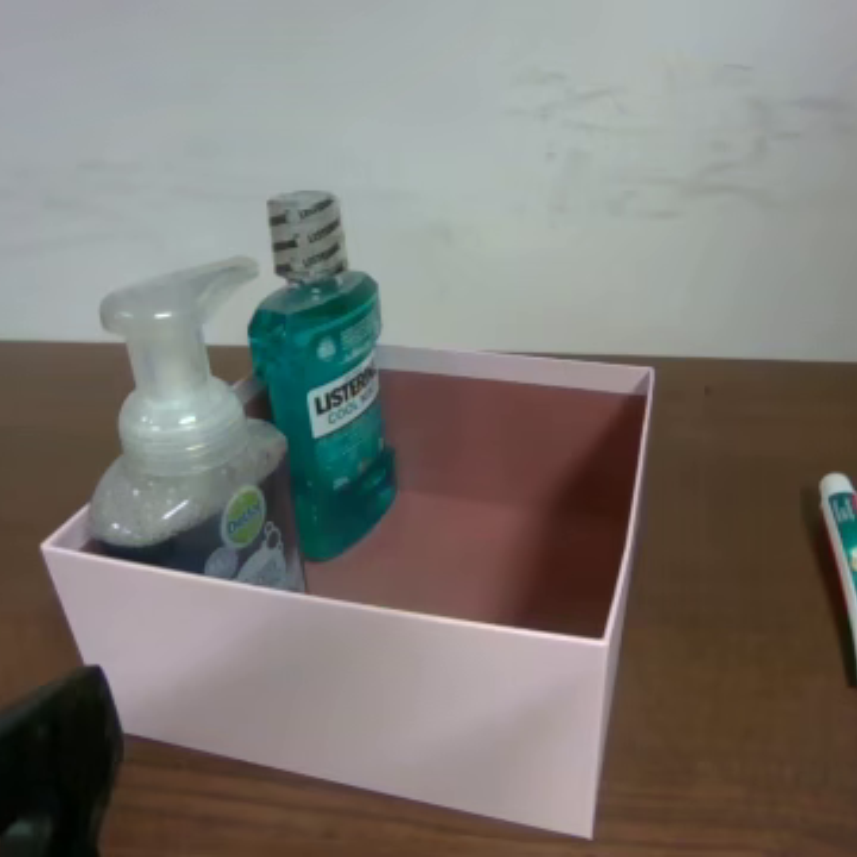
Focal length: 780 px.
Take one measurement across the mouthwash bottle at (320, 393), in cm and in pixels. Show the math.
Actual span ≈ 17.9 cm
Edges: (301, 191), (336, 556)
Span in pixels = √((336 − 301)² + (556 − 191)²) = 367 px
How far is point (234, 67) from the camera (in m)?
0.547
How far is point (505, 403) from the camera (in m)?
0.404
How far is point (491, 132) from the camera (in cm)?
55.3
